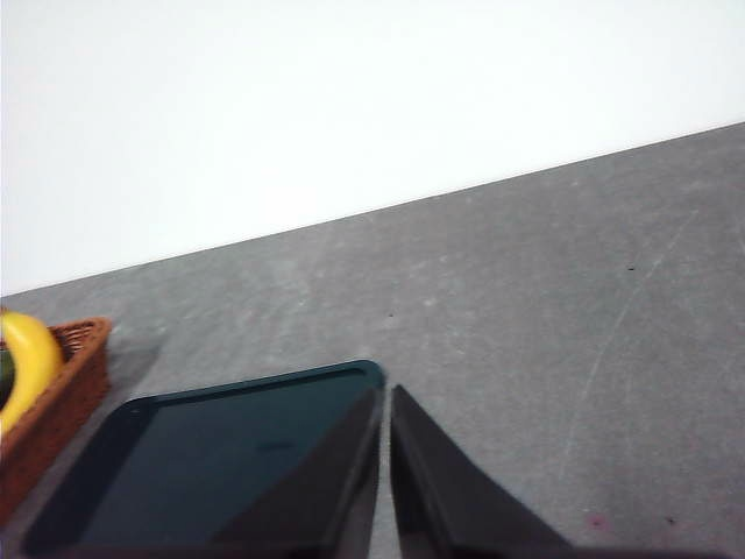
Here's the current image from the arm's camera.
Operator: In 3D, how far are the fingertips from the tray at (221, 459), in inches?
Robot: 12.9 inches
